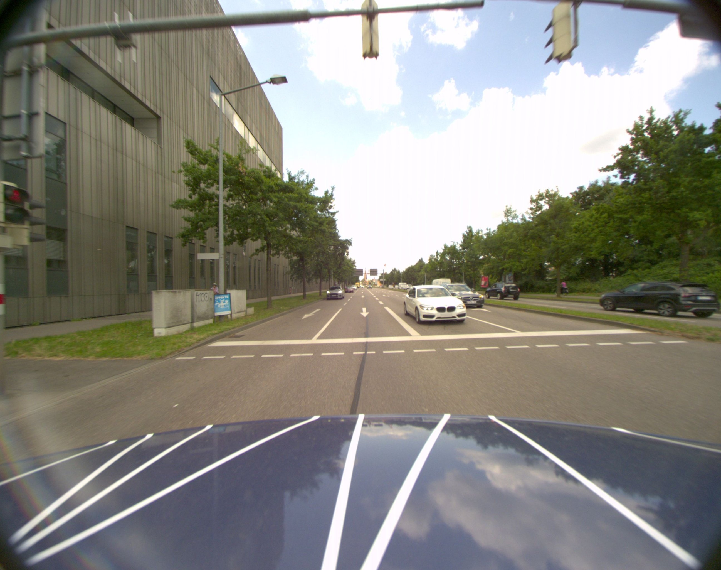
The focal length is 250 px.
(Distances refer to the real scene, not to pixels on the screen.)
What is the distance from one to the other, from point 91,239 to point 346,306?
14584mm

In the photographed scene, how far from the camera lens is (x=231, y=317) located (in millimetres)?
10661

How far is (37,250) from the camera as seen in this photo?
4119 millimetres

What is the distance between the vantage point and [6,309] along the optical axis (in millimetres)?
9028

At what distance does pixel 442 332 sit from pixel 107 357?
29.6 ft

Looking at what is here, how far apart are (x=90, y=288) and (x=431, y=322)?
1540 centimetres

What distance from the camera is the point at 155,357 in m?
6.06

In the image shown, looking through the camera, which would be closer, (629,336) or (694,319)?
(629,336)

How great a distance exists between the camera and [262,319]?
39.3 feet

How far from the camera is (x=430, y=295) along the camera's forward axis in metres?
12.2

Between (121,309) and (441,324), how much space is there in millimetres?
16020

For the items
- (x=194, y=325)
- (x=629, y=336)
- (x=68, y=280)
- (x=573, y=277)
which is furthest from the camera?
(x=573, y=277)

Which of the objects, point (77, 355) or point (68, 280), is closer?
point (77, 355)

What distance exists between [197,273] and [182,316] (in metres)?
13.4

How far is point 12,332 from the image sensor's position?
29.9 feet

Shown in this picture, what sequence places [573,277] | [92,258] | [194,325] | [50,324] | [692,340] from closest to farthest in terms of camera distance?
[692,340]
[194,325]
[50,324]
[92,258]
[573,277]

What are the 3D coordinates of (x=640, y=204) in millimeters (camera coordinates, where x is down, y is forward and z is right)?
(-5078, 15457, 17017)

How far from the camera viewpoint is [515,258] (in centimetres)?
3467

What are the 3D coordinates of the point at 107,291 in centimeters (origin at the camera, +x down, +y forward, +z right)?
(17, 1257, -1262)

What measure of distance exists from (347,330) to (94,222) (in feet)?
43.6

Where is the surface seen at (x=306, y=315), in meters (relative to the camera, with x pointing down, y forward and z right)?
(1.58, 14.41, -3.15)

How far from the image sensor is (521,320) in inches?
401

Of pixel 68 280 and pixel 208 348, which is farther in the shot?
pixel 68 280
